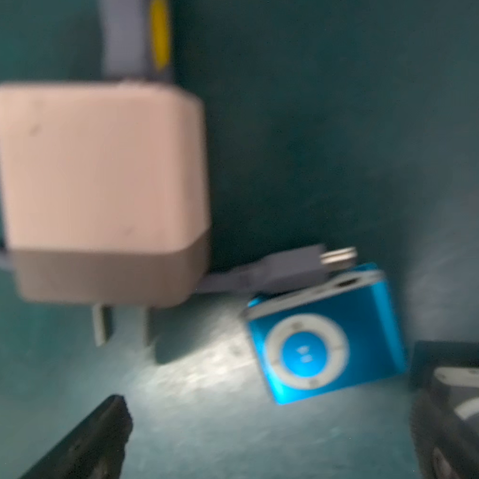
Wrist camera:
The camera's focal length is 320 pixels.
In the plane perpendicular to the gripper's axis, the tool must move to align with the loose plug at column 293, row 272 by 7 mm to the right and 38 mm up.
The approach-axis offset between the TCP and the loose plug at column 293, row 272 is 13 mm.
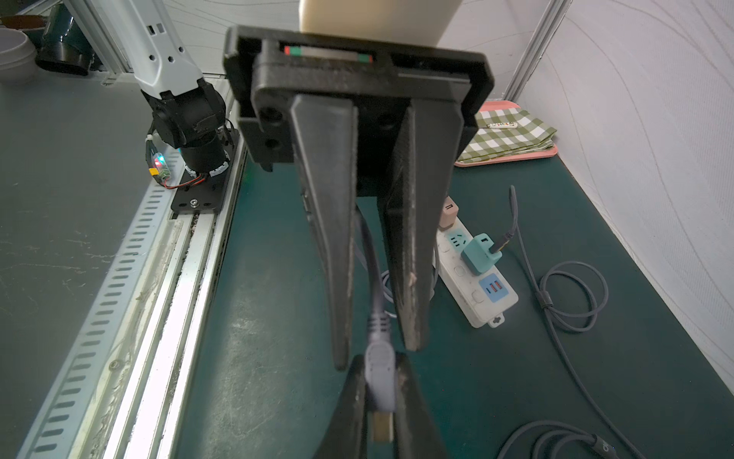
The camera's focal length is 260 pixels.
The approach-axis offset between the TCP and the teal charger at column 481, row 254 is 259 mm.
